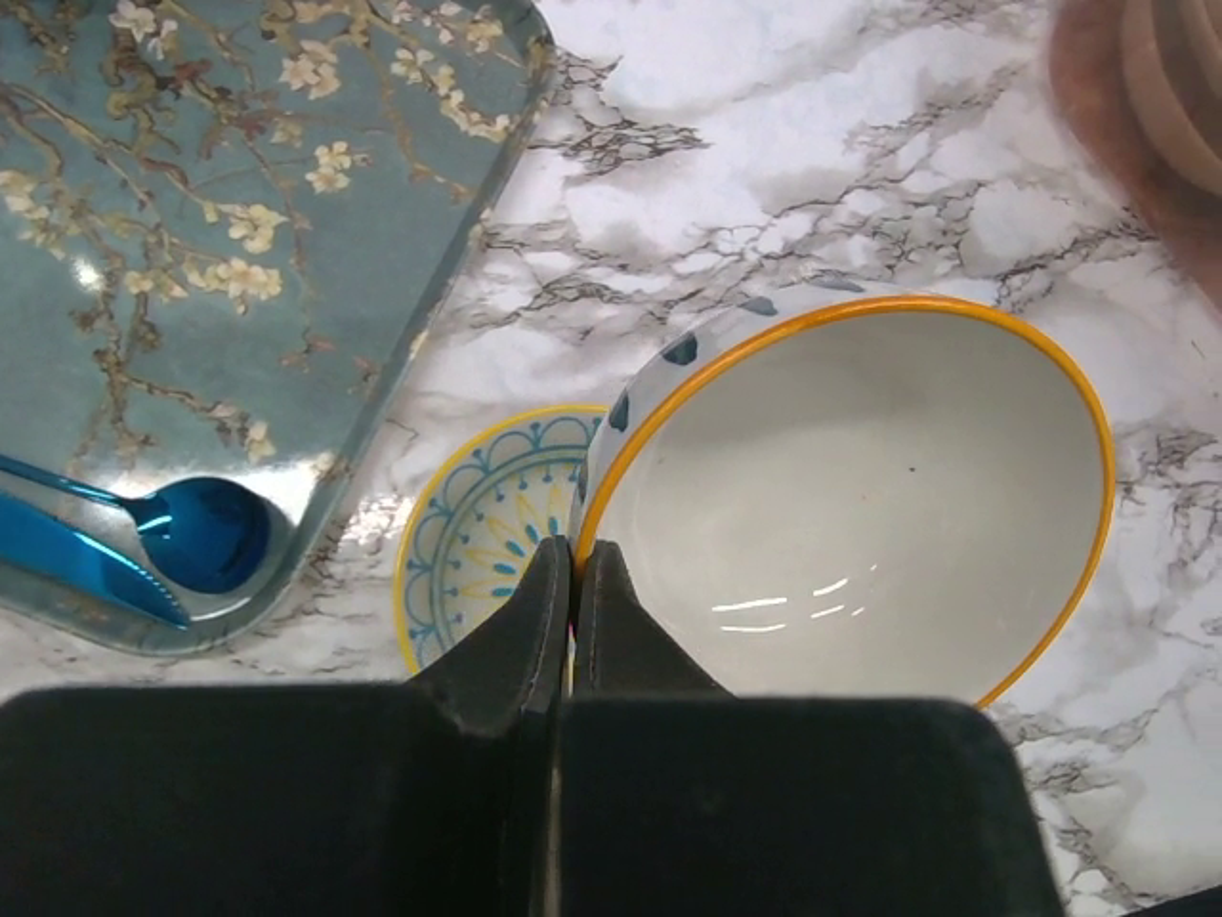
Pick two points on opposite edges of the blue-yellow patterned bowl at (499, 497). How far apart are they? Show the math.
Actual size ≈ 9.4 cm
Edge pixels: (397, 624), (582, 405)
Size in pixels = √((582 − 397)² + (624 − 405)²) = 287 px
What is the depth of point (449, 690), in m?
0.078
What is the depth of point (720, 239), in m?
0.344
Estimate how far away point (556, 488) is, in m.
0.290
